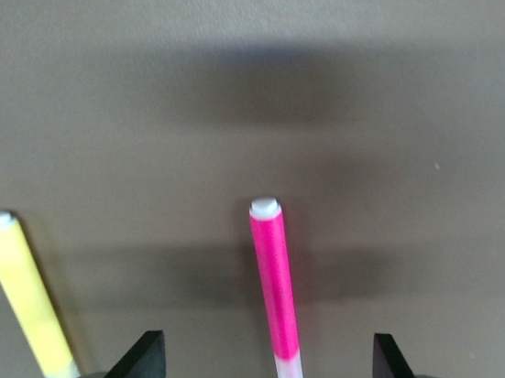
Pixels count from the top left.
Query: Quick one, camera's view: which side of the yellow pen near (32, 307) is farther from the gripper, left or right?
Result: left
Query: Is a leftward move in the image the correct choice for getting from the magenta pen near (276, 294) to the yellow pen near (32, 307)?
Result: yes
